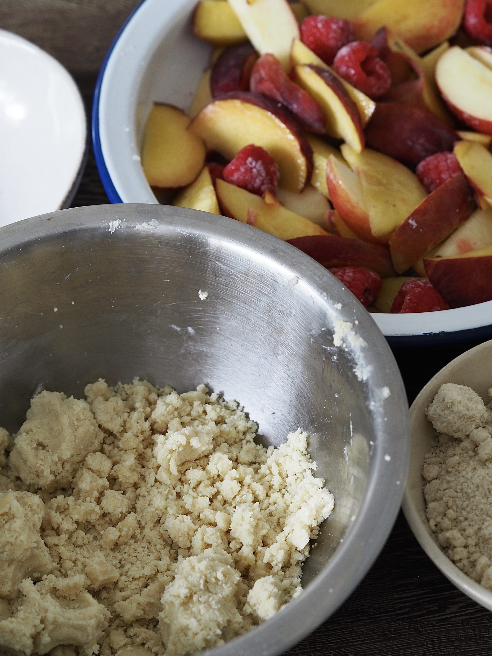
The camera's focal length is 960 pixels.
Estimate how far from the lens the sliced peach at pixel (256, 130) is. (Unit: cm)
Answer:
45.3 centimetres
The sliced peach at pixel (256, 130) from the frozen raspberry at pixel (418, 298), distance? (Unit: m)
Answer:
0.114 metres
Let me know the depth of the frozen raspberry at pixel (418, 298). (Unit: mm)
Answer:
414 millimetres
